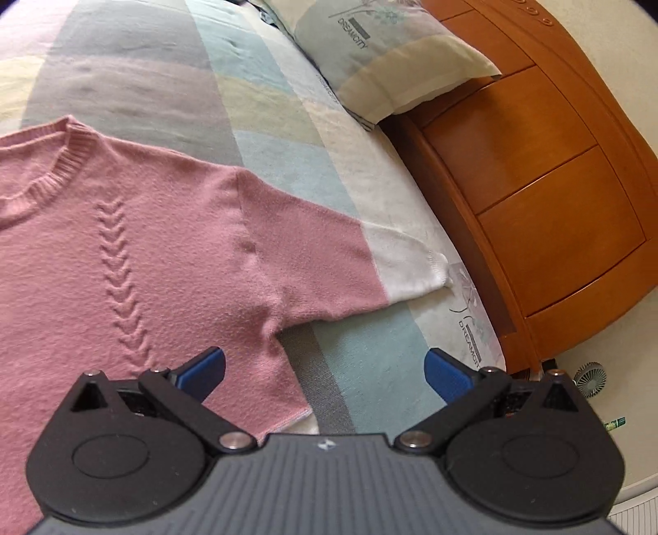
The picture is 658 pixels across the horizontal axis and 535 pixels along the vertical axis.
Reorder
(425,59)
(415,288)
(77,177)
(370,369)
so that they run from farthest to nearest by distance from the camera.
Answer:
(425,59) > (415,288) > (370,369) > (77,177)

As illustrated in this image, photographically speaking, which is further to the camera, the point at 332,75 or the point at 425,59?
the point at 332,75

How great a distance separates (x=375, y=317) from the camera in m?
0.338

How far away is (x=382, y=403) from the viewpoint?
28.8cm

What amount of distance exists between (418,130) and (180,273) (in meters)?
0.664

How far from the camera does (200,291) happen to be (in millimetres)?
204

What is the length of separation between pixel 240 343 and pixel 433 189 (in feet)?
1.948

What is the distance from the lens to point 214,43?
372 millimetres

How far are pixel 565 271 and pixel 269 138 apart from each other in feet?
2.078

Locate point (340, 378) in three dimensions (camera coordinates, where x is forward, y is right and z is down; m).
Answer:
(0.266, 0.013, 0.091)

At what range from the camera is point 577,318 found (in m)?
0.502

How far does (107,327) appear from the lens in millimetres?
151

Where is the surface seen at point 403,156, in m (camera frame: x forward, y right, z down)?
(0.679, 0.186, -0.291)

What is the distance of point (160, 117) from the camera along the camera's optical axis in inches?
9.68

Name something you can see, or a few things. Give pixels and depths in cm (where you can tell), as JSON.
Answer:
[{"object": "pastel checked sheet", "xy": [263, 94], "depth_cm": 39.5}, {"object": "small fan", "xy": [589, 378]}, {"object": "wooden headboard", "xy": [555, 197], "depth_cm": 51.4}, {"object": "pillow", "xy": [387, 54], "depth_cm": 49.5}]

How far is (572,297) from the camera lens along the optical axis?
1.664ft

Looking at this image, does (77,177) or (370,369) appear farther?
(370,369)

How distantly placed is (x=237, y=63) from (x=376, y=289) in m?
0.411
